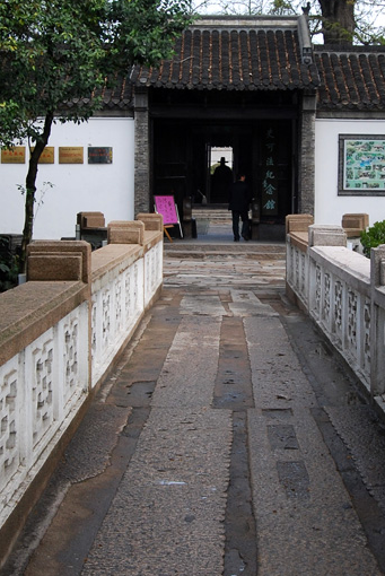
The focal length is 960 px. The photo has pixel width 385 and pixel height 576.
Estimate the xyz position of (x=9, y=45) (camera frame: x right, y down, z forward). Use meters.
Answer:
(-1.83, -2.43, 9.58)

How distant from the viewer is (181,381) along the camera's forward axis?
743 centimetres

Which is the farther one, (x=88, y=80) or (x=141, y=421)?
(x=88, y=80)

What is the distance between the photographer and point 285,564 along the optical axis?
3.85m

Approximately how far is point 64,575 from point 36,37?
7.66 meters

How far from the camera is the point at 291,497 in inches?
185

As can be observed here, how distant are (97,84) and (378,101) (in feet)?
32.3

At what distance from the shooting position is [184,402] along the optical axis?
6702 millimetres

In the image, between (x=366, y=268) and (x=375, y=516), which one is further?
(x=366, y=268)

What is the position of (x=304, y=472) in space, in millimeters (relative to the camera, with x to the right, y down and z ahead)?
(596, 978, 5109)

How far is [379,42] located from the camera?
25687mm

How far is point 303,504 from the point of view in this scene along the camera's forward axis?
4.60 m

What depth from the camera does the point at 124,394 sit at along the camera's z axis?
6926mm

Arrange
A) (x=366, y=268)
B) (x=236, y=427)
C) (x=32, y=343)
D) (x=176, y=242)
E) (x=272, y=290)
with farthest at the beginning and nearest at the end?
(x=176, y=242) → (x=272, y=290) → (x=366, y=268) → (x=236, y=427) → (x=32, y=343)

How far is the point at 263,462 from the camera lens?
5.28 meters

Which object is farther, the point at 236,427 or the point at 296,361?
the point at 296,361

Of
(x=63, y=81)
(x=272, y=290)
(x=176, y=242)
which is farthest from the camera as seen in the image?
(x=176, y=242)

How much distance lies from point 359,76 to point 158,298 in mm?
10608

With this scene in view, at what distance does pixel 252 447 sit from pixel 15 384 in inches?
76.1

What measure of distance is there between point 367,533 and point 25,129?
27.3 feet

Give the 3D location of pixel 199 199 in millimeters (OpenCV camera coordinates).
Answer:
(228, -2894, 31074)

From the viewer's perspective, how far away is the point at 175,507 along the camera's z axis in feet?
14.9

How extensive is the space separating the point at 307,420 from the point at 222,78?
14339 millimetres
